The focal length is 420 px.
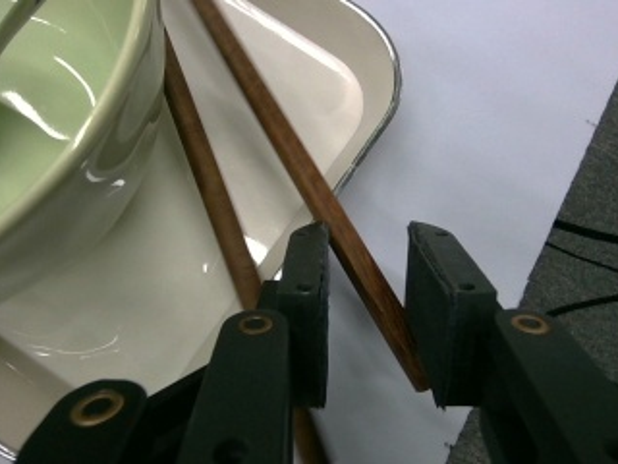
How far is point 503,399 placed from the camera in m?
0.07

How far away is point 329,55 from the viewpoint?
144 mm

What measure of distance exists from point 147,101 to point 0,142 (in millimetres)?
67

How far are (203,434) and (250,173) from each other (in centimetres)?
9.4

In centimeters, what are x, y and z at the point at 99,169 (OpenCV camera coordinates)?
(-3.5, -1.0, 7.1)

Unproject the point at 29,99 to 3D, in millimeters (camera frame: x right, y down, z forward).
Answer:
(-78, -37, 122)

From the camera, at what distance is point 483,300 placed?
0.231ft

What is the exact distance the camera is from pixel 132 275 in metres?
0.12

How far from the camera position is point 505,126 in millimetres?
147

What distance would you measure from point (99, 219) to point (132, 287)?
0.04 metres

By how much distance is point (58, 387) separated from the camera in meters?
0.11

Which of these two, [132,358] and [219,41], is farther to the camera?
[219,41]

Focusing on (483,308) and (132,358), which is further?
(132,358)

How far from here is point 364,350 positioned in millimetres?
123

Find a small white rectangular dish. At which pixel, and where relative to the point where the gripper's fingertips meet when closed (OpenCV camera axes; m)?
(311, 87), offset (-0.014, -0.057, 0.031)

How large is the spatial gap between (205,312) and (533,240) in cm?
10.8

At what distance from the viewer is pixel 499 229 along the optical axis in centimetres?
13.6

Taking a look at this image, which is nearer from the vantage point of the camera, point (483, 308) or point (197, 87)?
point (483, 308)
